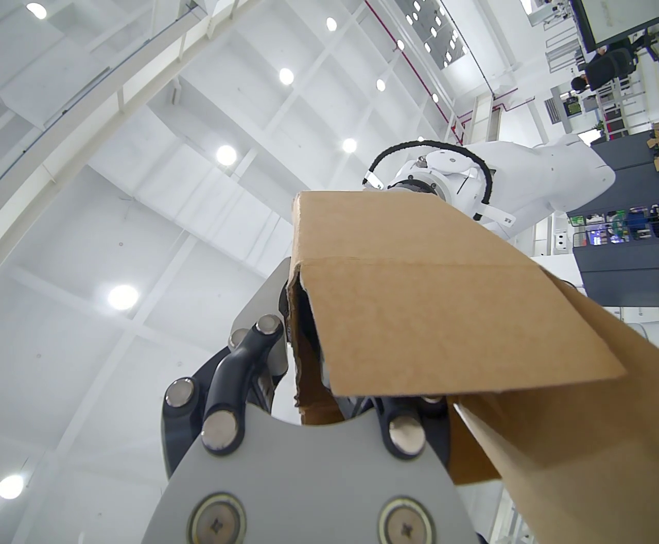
Point [134, 328] — depth (metres)? Number only. 2.65
Which is nearest the camera out of point [507, 26] and point [53, 236]? point [53, 236]
camera to point [253, 139] distance pls
Answer in metres. Number only. 3.43
I need to know which of point [65, 405] and point [396, 40] is farther from the camera. point [396, 40]
Looking at this photo, what's the depth of point [119, 335] (metres)? Number only. 2.59
